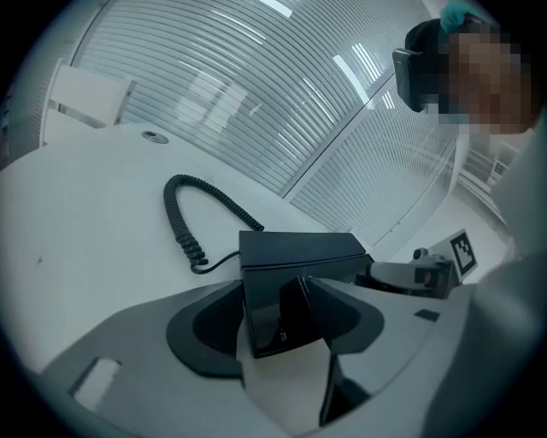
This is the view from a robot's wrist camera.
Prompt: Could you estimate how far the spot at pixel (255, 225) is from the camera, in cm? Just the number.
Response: 25.8

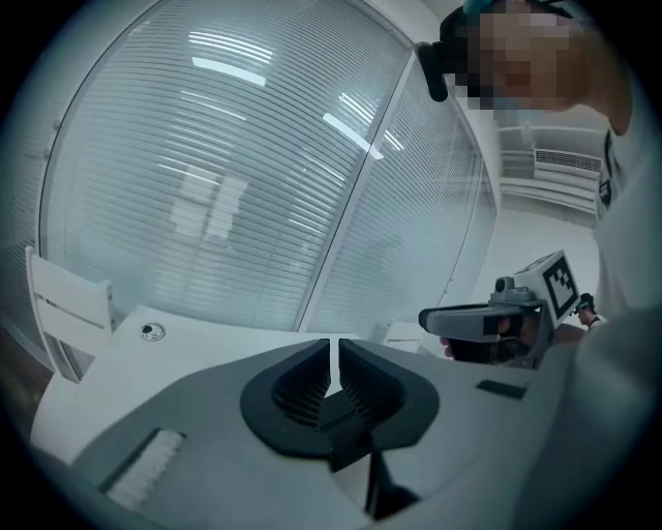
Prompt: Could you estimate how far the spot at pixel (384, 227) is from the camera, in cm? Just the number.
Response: 60.9

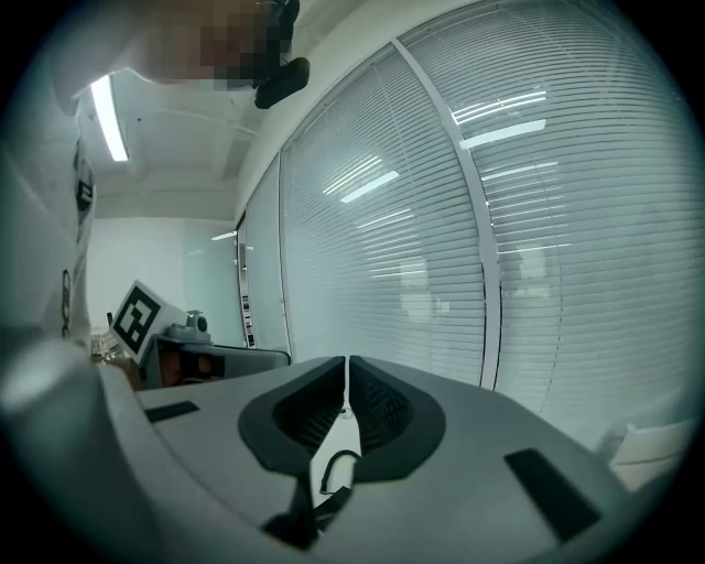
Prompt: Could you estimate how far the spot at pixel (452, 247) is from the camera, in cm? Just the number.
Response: 40.1

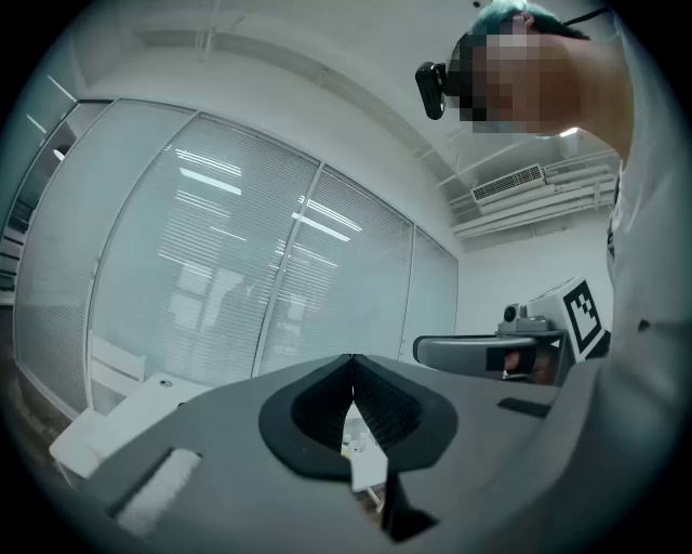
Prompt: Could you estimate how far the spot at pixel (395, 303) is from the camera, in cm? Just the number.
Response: 134.1

